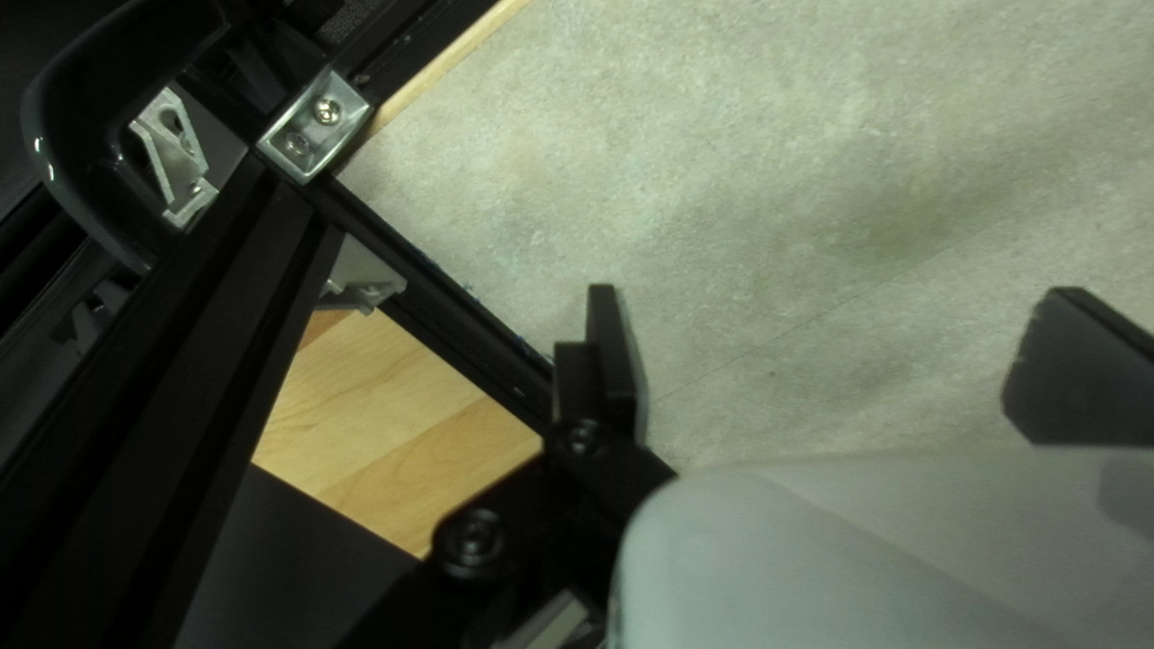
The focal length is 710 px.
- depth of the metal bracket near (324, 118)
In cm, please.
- roughly 23.0 centimetres
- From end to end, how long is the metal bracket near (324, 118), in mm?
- roughly 34 millimetres
